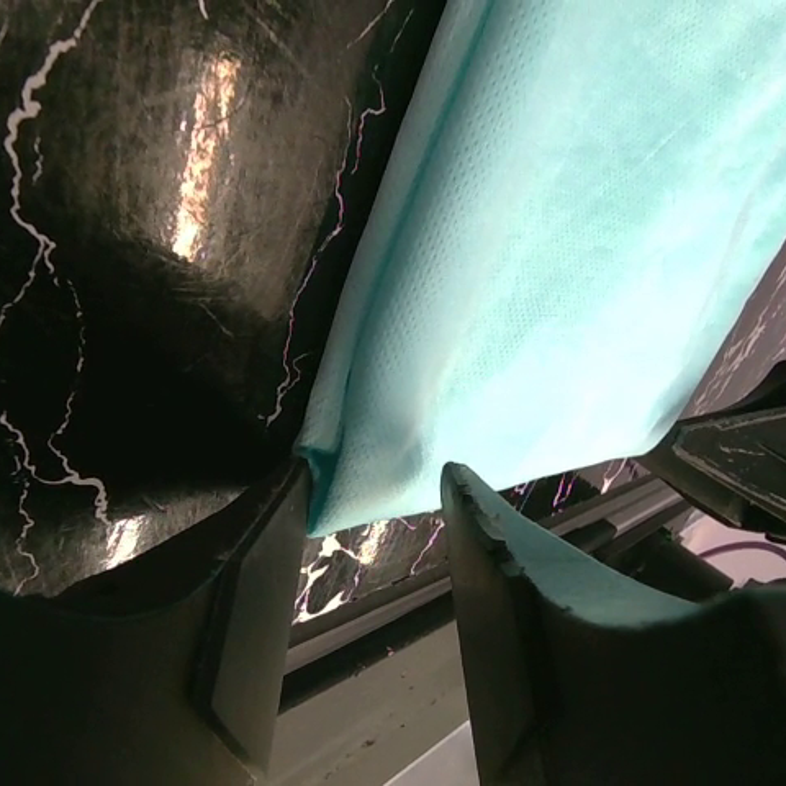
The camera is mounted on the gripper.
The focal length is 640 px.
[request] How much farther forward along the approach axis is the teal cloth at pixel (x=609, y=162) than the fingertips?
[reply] The teal cloth at pixel (x=609, y=162) is 2.5 in ahead.
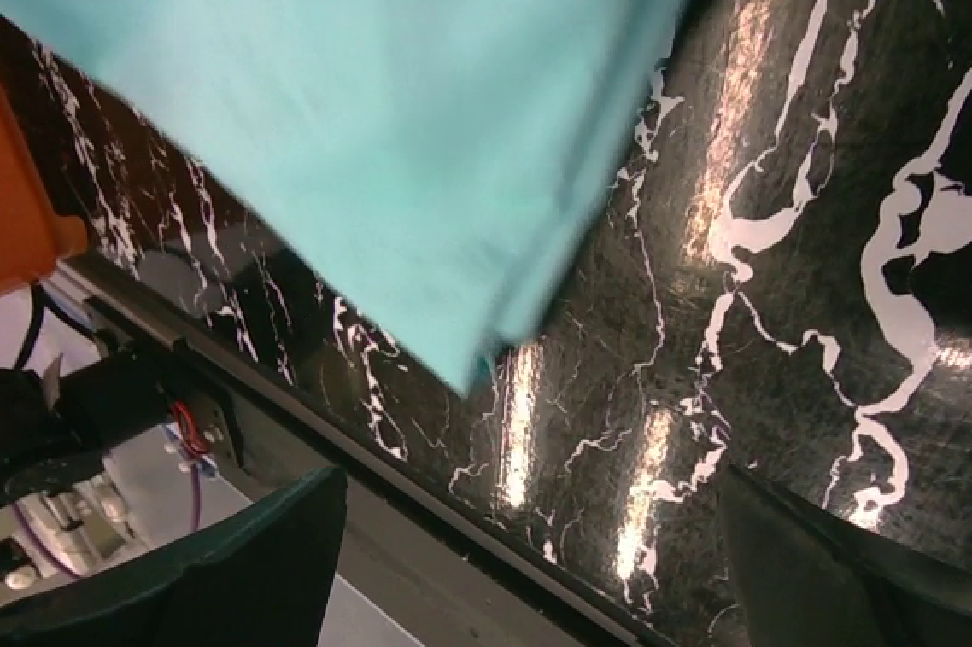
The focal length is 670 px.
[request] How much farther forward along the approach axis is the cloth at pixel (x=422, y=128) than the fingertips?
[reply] The cloth at pixel (x=422, y=128) is 4.3 in ahead.
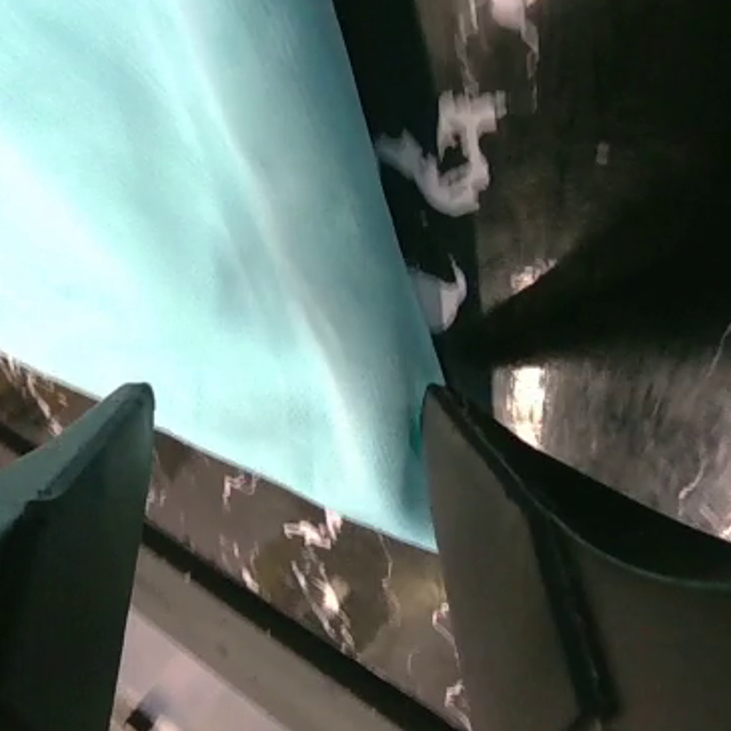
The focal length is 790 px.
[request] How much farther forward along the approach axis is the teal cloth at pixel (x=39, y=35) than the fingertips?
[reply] The teal cloth at pixel (x=39, y=35) is 2.0 in ahead.
